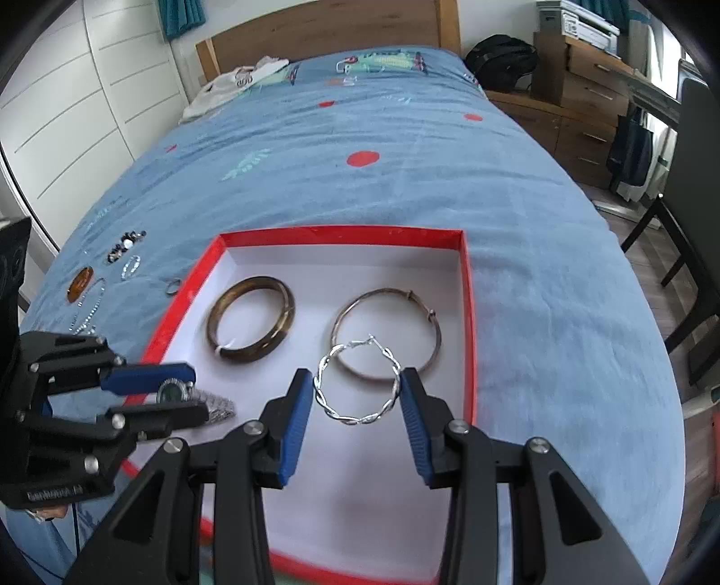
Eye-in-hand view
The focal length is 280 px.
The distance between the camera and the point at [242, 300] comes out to 8.4 inches.
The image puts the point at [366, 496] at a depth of 4.7 inches.
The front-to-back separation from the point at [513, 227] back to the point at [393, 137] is 6.1 inches.
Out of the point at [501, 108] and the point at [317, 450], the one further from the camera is the point at [501, 108].
